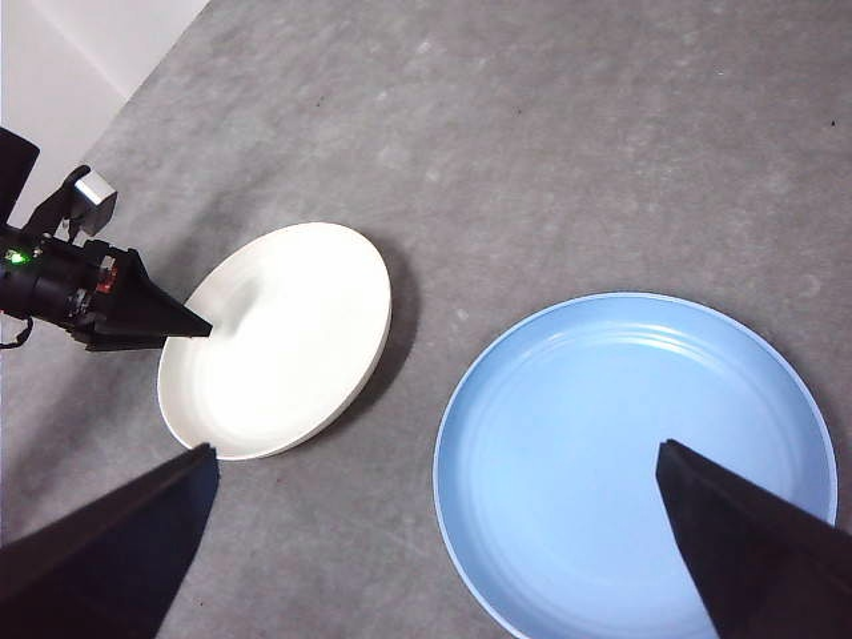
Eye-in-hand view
the white plate located at [286, 340] less than 22 centimeters from the end effector fingertips
(A) Yes (B) No
(B)
Please say distance from gripper finger tip until the blue plate located at [638, 458].
(A) 24 centimeters (B) 47 centimeters
(A)
